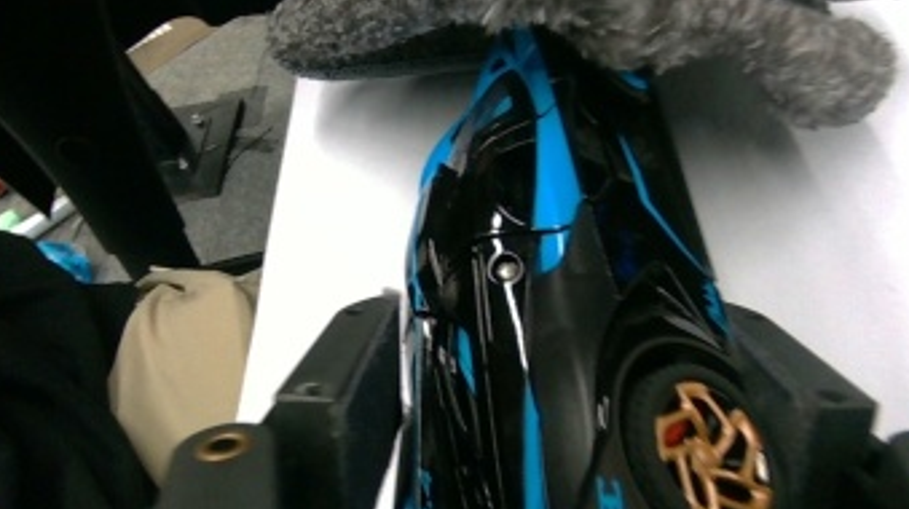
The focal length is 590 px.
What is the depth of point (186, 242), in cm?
46.3
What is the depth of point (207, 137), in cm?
125.6
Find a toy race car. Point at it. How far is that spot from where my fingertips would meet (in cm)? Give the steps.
Where the fingertips would meet: at (533, 328), depth ≈ 11.2 cm
Toy race car: at (593, 475), depth ≈ 6.6 cm
Forward = object depth - fingertip depth = 6.6 - 11.2 = -4.6 cm
Right of the fingertips ≈ 0.3 cm
Down from the fingertips ≈ 1.4 cm
Total distance = √(forward² + right² + down²) = √((-4.6)² + 0.3² + 1.4²) = 4.8 cm
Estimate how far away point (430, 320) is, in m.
0.09
